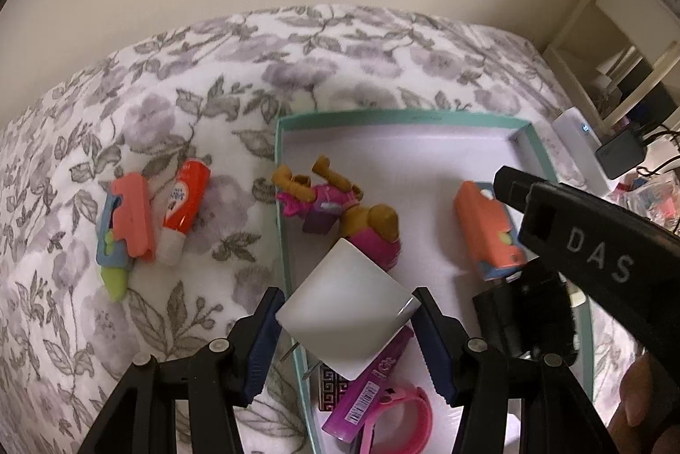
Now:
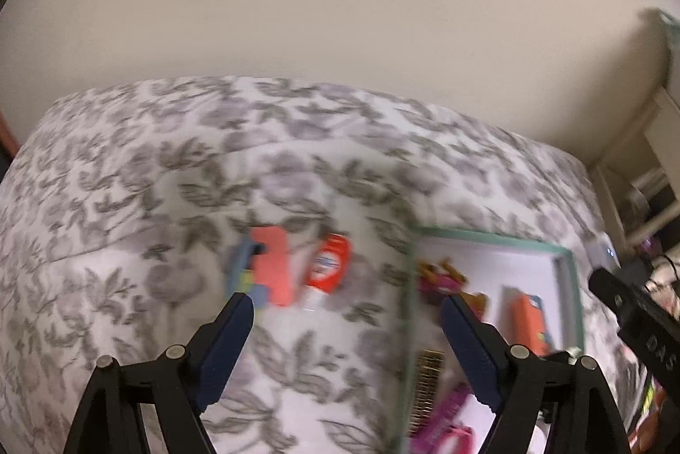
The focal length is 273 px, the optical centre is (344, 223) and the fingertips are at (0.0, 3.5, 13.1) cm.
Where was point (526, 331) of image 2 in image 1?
[481, 236]
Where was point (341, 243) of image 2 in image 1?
[189, 167]
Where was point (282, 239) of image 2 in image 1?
[140, 185]
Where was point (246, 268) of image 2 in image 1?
[110, 227]
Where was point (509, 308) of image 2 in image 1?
[451, 207]
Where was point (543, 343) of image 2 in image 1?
[511, 247]
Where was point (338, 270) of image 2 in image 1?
[185, 200]
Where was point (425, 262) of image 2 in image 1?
[291, 172]
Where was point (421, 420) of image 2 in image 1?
[336, 385]
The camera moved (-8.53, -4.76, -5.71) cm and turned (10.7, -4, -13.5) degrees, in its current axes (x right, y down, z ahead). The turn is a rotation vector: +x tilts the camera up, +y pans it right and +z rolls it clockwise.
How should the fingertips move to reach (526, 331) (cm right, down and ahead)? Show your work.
Same point in image 1: (481, 236)
Lens distortion: too large to triangulate
Estimated depth ≈ 20.6 cm
Right of the camera ≈ 17.6 cm
Down from the camera ≈ 10.5 cm
From the fingertips = (right, down, depth) − fingertips = (17.6, 10.5, 20.6) − (0.0, 3.5, 13.1) = (17.6, 7.0, 7.5) cm
Between the fingers? no
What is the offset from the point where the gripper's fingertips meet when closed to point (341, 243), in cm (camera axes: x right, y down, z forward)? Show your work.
Same point in image 1: (189, 167)
Lens distortion: too large to triangulate
Estimated depth ≈ 24.0 cm
Right of the camera = (x − centre x) × depth / focal length = (341 − 344) × 24.0 / 273 = -0.3 cm
Down from the camera = (y − centre y) × depth / focal length = (243 − 223) × 24.0 / 273 = 1.8 cm
From the fingertips = (right, down, depth) − fingertips = (-0.3, 1.8, 24.0) − (0.0, 3.5, 13.1) = (-0.3, -1.7, 10.9) cm
Between the fingers? no
